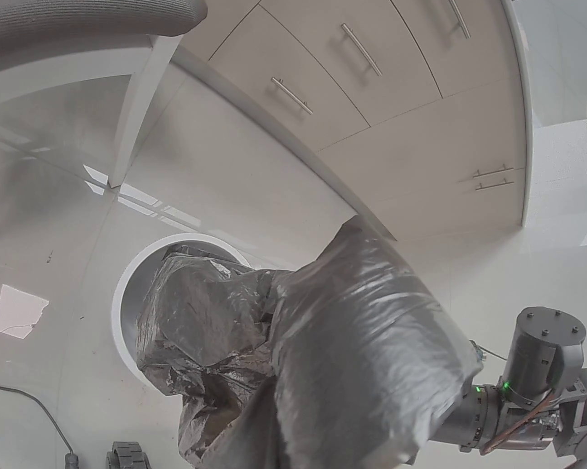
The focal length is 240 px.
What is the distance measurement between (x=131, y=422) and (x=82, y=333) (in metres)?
0.229

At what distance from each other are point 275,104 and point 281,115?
0.043 m

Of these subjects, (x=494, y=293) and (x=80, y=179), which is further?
(x=494, y=293)

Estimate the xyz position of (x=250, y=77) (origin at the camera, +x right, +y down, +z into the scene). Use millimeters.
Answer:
(-111, -435, 579)

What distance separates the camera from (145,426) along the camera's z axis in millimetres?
363

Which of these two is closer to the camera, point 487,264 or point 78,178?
point 78,178

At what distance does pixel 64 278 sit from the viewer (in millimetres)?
331

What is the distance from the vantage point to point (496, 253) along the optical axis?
2.941 ft

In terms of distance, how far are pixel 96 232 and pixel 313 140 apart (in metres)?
0.673

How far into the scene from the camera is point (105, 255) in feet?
1.316

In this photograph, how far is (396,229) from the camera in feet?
3.857

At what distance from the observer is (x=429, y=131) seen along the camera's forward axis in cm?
62.1

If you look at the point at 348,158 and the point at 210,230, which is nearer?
the point at 210,230

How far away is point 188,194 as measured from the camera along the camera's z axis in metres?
0.570

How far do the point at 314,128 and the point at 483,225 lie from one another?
3.011 feet

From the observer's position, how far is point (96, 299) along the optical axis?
370mm

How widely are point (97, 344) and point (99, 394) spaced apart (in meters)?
0.110

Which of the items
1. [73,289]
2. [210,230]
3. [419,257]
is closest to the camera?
[73,289]

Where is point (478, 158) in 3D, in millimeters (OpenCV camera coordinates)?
(608, -262, 644)

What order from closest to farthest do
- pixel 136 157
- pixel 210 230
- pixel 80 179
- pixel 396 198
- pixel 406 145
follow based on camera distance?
pixel 80 179 → pixel 136 157 → pixel 210 230 → pixel 406 145 → pixel 396 198

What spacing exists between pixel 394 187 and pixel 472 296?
62.7cm

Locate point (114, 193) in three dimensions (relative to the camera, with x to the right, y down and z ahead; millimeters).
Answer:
(-393, -101, 435)

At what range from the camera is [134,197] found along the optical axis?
1.536 feet
